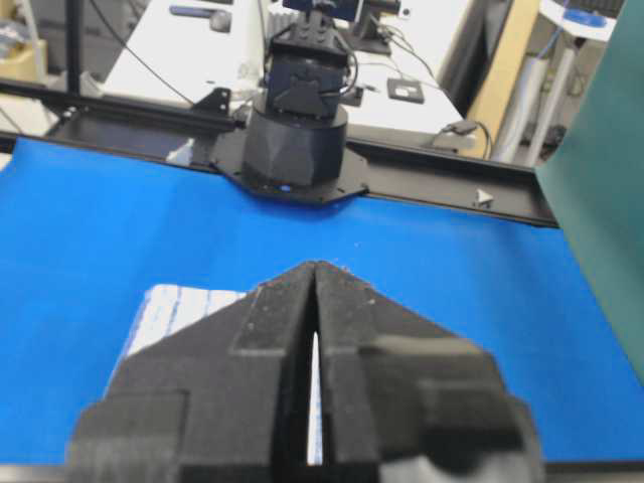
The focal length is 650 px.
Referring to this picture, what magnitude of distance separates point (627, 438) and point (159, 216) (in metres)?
0.506

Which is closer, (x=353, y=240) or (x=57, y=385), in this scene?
(x=57, y=385)

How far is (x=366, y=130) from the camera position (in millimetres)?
1140

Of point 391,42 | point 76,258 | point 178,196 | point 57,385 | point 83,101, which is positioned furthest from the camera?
point 391,42

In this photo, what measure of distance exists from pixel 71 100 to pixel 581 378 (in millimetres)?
783

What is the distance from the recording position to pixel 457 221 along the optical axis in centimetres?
83.0

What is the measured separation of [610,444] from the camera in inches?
20.79

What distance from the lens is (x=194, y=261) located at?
25.97 inches

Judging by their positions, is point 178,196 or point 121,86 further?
point 121,86

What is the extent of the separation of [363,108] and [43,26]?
2268mm

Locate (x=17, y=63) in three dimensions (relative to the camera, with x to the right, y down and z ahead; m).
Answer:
(-1.168, -0.728, 2.540)

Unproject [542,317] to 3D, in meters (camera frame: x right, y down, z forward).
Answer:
(0.232, 0.068, 0.674)

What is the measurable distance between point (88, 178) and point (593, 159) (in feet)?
1.894

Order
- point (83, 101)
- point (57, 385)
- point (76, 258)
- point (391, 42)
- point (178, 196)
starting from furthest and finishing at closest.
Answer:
1. point (391, 42)
2. point (83, 101)
3. point (178, 196)
4. point (76, 258)
5. point (57, 385)

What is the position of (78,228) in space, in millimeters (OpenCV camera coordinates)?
(-247, -23, 677)

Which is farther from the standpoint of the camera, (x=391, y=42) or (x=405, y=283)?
(x=391, y=42)

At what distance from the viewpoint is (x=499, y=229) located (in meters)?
0.830

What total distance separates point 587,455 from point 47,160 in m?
0.667

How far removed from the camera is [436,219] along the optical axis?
824 millimetres

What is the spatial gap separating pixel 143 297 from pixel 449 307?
30.0 cm

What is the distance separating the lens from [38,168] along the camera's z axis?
77.4 centimetres

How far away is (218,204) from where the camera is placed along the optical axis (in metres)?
0.768

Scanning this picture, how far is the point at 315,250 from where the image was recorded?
71.5 cm
